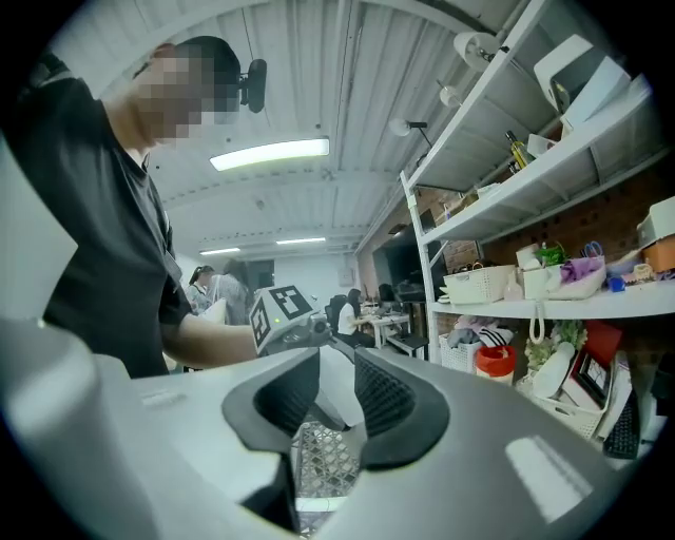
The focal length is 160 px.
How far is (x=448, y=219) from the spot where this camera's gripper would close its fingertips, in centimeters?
86.0

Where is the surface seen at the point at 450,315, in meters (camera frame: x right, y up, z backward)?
(1.200, -0.479, -1.424)

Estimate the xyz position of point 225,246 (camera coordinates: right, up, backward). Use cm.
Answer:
(-299.9, 65.1, -374.4)

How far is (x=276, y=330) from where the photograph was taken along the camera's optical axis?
0.17 metres

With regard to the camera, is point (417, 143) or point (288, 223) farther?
point (288, 223)

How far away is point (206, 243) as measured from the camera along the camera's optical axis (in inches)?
143.90

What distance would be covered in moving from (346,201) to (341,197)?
0.18 m

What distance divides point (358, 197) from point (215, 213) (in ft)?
9.20

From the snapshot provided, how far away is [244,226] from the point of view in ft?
10.88

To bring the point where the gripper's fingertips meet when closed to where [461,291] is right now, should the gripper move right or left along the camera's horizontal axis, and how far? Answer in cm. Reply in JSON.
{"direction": "right", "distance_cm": 57.6}

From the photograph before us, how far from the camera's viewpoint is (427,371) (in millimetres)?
66

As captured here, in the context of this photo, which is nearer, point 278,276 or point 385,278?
point 385,278

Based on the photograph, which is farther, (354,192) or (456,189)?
(354,192)

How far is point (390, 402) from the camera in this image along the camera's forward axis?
68 mm

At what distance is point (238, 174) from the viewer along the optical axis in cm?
181.8

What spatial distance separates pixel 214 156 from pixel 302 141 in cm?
86.4

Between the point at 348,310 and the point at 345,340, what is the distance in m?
0.43

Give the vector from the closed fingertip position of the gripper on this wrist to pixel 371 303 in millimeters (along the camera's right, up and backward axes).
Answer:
(787, -676, -3323)

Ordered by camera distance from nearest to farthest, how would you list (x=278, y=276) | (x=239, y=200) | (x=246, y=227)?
(x=239, y=200), (x=246, y=227), (x=278, y=276)

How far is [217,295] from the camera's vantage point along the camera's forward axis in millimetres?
1044

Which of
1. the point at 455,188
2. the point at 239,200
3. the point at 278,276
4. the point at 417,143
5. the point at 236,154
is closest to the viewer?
the point at 455,188

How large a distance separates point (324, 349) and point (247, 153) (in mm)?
1757

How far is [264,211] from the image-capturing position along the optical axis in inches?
113.43

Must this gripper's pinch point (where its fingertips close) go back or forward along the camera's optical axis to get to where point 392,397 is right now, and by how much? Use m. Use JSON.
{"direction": "back", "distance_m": 0.039}

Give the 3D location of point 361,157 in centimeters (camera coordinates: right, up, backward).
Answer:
(33.0, 151.1, -185.3)

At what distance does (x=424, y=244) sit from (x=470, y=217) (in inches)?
14.88

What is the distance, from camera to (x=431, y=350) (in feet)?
2.84
